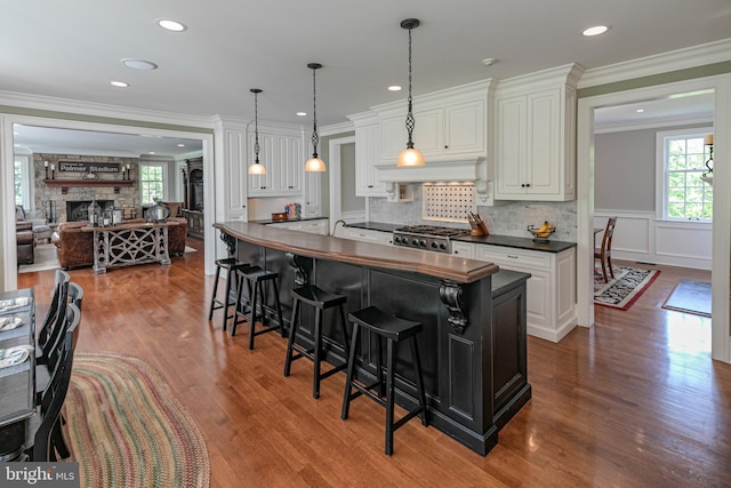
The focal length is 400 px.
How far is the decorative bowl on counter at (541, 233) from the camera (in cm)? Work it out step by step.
Opposite edges: (527, 229), (555, 229)
Real size ~ 30.1 cm
Apparent size = 555 - 527 = 28 px
Depth = focal length * real size / apparent size = 400 * 30.1 / 28 = 430.0 cm
